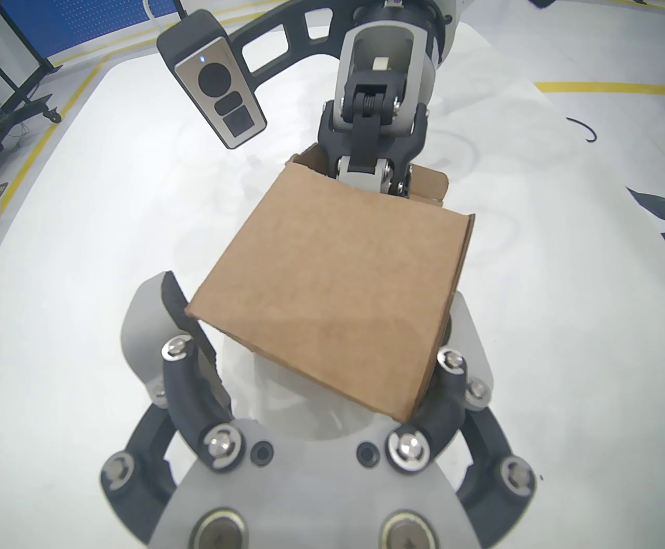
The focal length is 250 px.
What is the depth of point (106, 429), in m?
0.139
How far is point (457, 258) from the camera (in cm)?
9.0
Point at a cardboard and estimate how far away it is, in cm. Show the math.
Position in the image: (335, 280)
Edges: (251, 215), (447, 312)
Size in pixels = sqrt((447 - 251)**2 + (312 - 215)**2) = 219 px
Actual size ~ 8.2 cm
Depth = focal length * actual size / size in pixels = 250 * 8.2 / 219 = 9.4 cm
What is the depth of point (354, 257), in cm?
9.1
